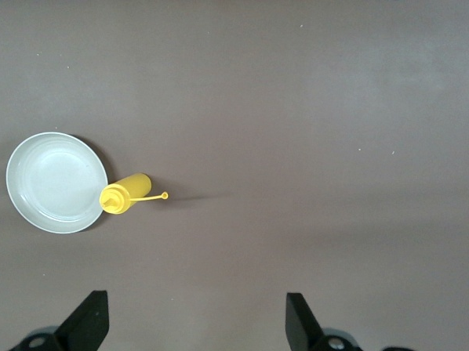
Counting only the direction the gripper points, the yellow squeeze bottle is ahead of the jaw tips by 29.1 centimetres.
Seen from the hand camera, aiming at the yellow squeeze bottle calls for a shift up.
Taken left-right from the claw, the yellow squeeze bottle is located 13.3 centimetres to the left.
